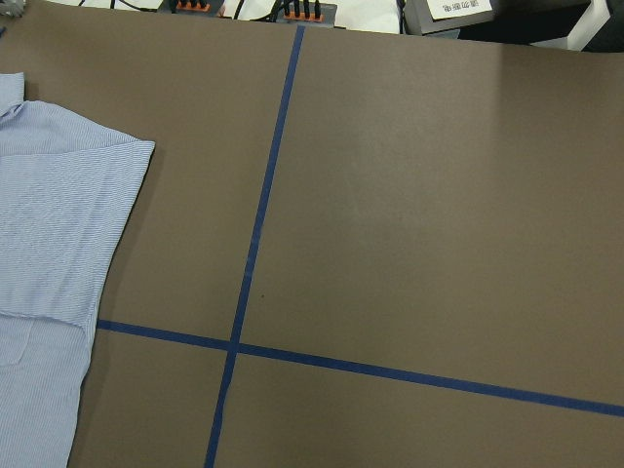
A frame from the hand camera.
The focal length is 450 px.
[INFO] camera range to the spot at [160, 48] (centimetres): 58
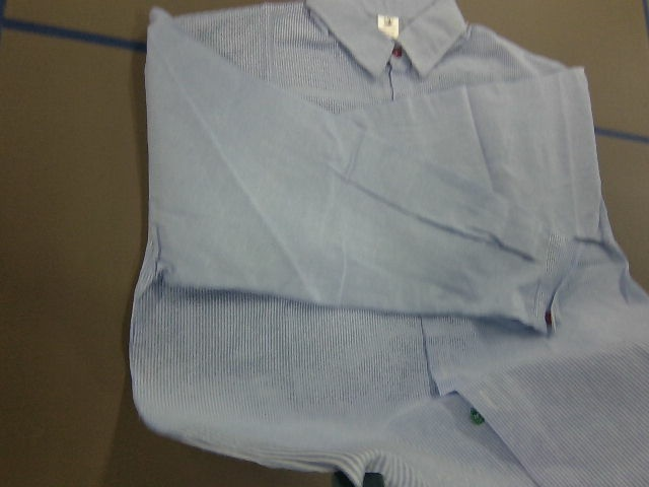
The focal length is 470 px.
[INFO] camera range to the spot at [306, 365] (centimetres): 39
